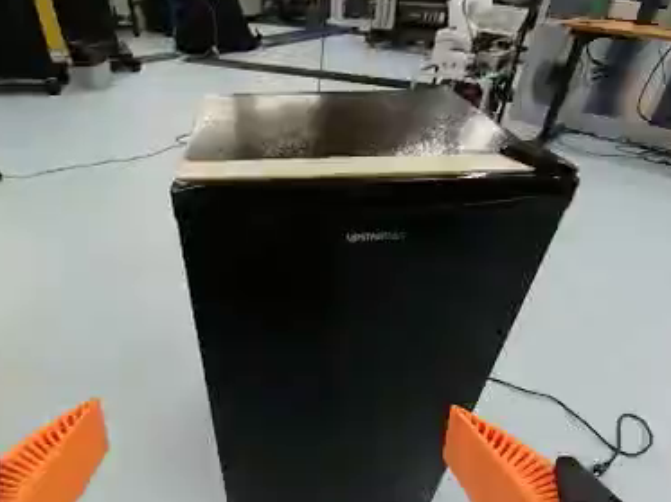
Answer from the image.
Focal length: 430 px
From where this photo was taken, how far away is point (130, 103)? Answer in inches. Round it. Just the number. 154
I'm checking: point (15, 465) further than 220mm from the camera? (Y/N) N
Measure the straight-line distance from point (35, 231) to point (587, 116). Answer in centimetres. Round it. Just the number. 369
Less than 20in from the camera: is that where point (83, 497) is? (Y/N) N
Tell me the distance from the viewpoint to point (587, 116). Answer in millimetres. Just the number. 3521
